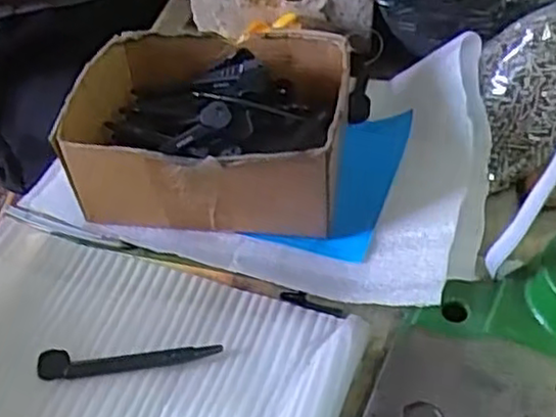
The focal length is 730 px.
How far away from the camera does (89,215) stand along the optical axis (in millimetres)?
443

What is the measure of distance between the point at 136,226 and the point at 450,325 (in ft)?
0.644

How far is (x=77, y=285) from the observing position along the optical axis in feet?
1.390

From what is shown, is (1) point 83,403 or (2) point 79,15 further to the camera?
(2) point 79,15

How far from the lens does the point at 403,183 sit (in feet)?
1.453

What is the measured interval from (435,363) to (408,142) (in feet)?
0.574

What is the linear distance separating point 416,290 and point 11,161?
0.464 metres

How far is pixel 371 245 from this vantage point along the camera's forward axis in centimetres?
41.8

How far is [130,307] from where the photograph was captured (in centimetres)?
41.6

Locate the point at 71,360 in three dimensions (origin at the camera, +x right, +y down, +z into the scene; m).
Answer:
(-0.110, 0.081, 0.384)

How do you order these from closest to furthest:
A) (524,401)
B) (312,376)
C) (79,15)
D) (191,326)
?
(524,401) → (312,376) → (191,326) → (79,15)

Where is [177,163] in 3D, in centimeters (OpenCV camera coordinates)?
(-5.5, -2.5, 39.7)

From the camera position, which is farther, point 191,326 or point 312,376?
point 191,326

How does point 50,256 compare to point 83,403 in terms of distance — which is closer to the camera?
point 83,403

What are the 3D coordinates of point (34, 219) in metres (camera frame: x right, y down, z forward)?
(-0.152, 0.007, 0.450)

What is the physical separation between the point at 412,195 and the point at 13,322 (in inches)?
9.46

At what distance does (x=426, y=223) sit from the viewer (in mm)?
409

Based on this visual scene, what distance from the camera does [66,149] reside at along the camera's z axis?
1.321ft

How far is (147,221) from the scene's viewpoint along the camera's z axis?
0.438m

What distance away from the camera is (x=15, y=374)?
383 mm

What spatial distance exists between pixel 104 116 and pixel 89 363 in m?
0.160

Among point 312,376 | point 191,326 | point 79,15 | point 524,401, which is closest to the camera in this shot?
point 524,401

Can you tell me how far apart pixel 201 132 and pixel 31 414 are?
180 millimetres
